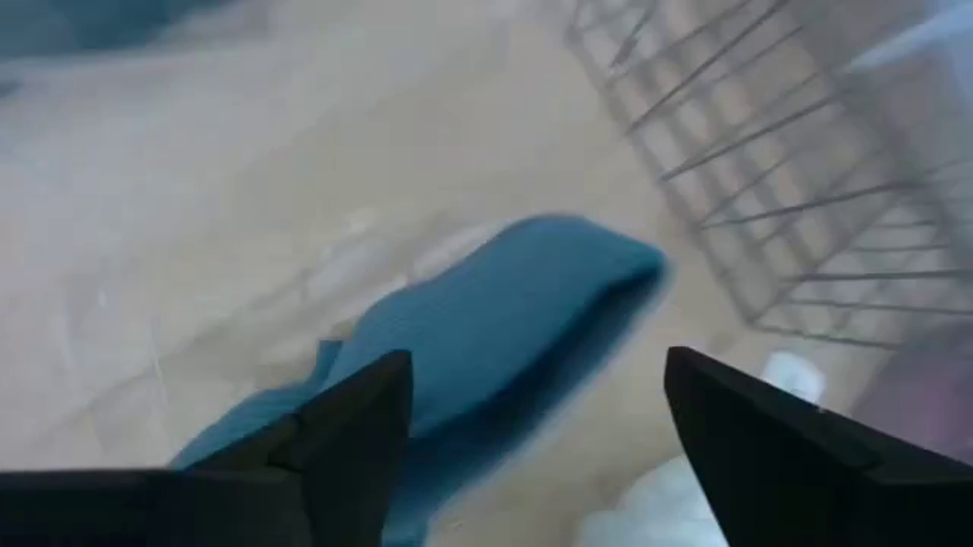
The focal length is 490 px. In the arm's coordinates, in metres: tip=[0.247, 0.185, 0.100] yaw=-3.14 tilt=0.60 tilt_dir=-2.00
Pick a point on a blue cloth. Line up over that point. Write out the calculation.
Blue cloth: at (491, 351)
Where the gripper would land: (451, 367)
Offset right in the image ~ 0.017 m
Offset up in the image ~ 0.006 m
Image right, in the arm's axes = (cos(yaw), sin(yaw)) = (cos(-3.14), sin(-3.14)) = (-1.000, -0.002)
Image up, in the arm's axes = (-sin(yaw), cos(yaw)) = (0.002, -1.000)
Move = offset right * image right + offset up * image up = 0.017 * (-1.000, -0.002) + 0.006 * (0.002, -1.000) = (-0.017, -0.006) m
Target = tip + move = (0.247, 0.185) + (-0.017, -0.006) = (0.230, 0.179) m
Distance to move = sqrt((-0.017)**2 + (-0.006)**2) = 0.018 m
Lined up already (within 0.02 m)? 0.018 < 0.02, so yes
